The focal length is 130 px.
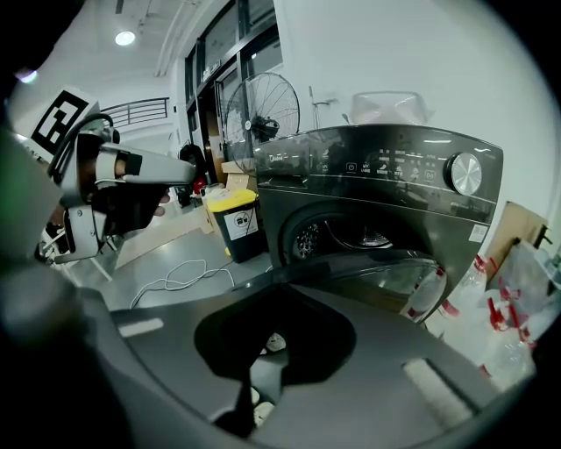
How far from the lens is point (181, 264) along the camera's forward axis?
1.132 meters

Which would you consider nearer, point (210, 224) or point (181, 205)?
point (210, 224)

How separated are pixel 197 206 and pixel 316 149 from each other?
3211 millimetres

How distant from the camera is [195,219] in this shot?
2.095 metres

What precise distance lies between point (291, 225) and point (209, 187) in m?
1.558

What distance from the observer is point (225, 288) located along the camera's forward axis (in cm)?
88.4

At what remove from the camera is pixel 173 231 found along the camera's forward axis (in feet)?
5.964

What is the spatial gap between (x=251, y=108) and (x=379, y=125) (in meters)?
1.963

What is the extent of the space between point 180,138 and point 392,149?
15.163 feet

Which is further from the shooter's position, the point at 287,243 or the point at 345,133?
the point at 287,243

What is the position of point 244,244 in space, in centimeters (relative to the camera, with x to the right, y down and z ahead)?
(-29.2, 19.9, 103.7)

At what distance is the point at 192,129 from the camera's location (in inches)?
114.09

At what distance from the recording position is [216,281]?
3.095ft

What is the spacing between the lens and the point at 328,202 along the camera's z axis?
272 millimetres

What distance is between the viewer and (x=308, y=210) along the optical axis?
0.323 metres

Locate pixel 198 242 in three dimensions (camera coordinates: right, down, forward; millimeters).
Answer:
(-995, 279, 1455)

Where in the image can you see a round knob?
[464, 173]

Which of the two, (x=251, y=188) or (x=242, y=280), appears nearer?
(x=242, y=280)
